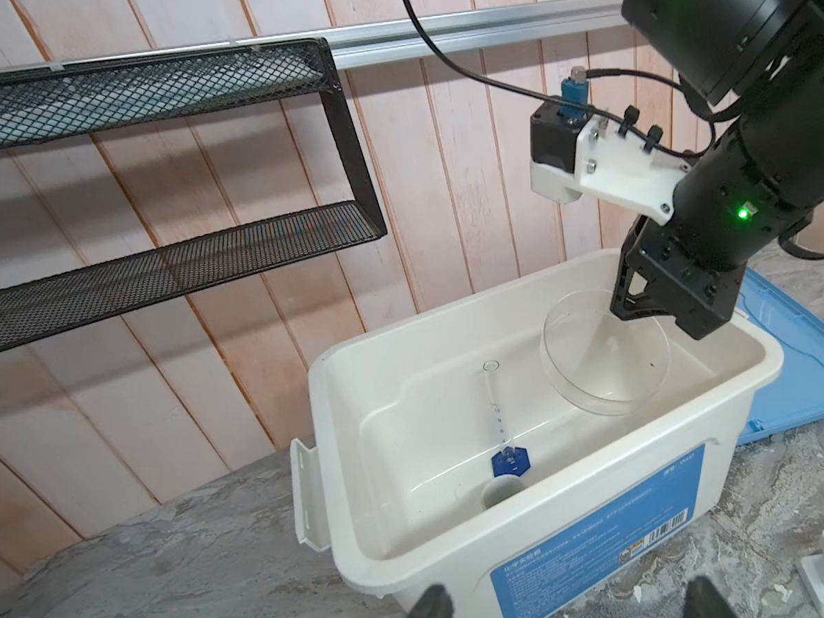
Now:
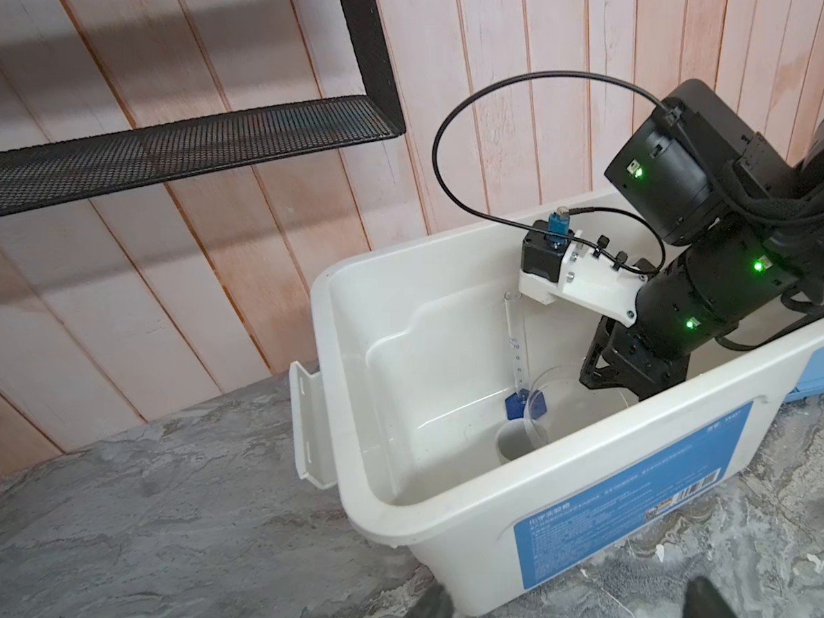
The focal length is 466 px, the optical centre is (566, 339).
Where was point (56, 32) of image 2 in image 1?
[93, 174]
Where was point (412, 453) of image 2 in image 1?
[405, 516]
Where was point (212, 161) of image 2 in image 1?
[225, 272]
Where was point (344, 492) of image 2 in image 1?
[337, 552]
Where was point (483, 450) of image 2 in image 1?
[471, 506]
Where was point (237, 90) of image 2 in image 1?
[244, 205]
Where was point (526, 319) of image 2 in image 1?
[507, 383]
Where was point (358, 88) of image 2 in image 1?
[348, 194]
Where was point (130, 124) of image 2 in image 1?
[153, 243]
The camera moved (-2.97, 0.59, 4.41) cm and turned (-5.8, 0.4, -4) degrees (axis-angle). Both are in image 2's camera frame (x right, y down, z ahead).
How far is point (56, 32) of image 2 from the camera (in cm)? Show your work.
In image 1: (93, 174)
Lens distortion: small, but non-square pixels can throw off triangulation
Depth by eye: about 32.3 cm
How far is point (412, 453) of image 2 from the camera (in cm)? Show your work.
In image 1: (405, 516)
Lens distortion: small, but non-square pixels can throw off triangulation
Depth by eye: about 43.0 cm
